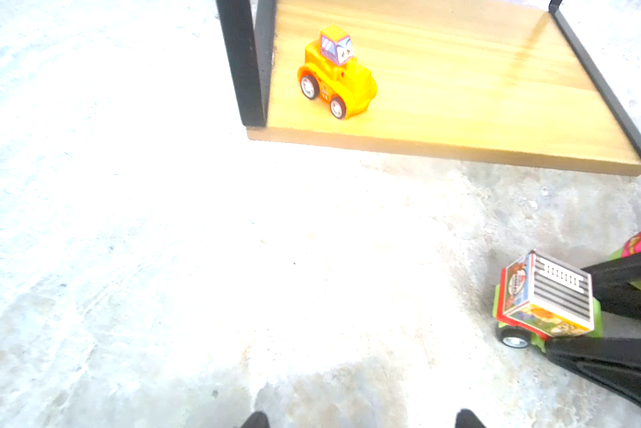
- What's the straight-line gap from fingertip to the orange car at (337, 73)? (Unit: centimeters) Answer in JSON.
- {"value_cm": 16.7}
